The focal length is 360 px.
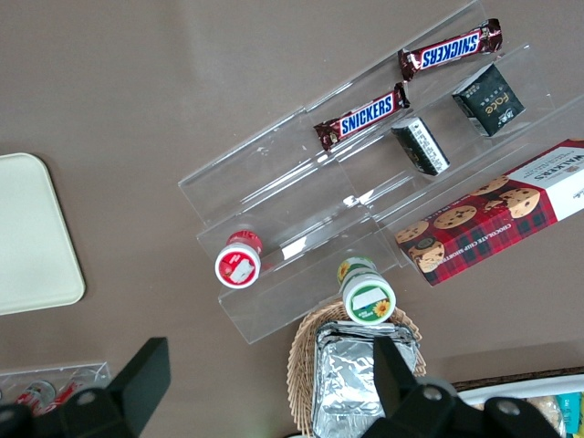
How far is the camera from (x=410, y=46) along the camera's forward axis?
531 millimetres

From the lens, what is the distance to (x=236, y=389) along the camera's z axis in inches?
26.22

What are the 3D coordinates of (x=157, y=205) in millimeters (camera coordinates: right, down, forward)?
(-224, -17, 580)

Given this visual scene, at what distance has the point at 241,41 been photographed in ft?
1.73

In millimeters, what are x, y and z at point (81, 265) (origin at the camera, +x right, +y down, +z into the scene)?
(-357, 81, 603)

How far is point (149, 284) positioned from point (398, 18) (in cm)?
57.0

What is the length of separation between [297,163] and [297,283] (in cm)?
18.5

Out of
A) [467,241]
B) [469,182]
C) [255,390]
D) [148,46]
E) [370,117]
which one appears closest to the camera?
[467,241]

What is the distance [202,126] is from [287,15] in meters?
0.20

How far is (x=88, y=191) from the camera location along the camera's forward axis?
1.884 ft

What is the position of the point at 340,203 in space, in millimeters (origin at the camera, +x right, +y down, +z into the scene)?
(69, -20, 580)

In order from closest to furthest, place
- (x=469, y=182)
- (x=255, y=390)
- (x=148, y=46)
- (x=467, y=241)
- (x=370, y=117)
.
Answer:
(x=467, y=241) < (x=370, y=117) < (x=148, y=46) < (x=469, y=182) < (x=255, y=390)

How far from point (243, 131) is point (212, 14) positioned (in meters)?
0.17

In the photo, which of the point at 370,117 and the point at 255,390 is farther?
the point at 255,390

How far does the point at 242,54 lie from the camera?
1.746 feet

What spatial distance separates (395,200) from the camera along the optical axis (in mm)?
580

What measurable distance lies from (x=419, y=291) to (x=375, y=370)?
0.52m

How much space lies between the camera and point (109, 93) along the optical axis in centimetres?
54.1

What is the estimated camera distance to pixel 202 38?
1.730ft

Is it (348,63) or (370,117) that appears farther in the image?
(348,63)

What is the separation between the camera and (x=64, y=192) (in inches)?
22.65

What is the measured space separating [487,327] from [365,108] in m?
0.45
